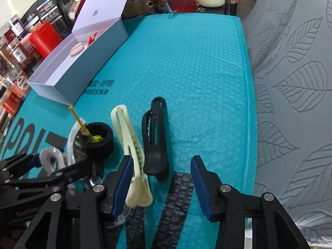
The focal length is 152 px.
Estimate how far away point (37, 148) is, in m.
0.220
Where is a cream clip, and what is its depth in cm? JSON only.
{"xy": [130, 147], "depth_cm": 15.5}
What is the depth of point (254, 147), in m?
0.134
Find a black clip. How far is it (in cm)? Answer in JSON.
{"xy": [155, 140], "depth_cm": 14.1}
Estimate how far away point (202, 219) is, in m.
0.116
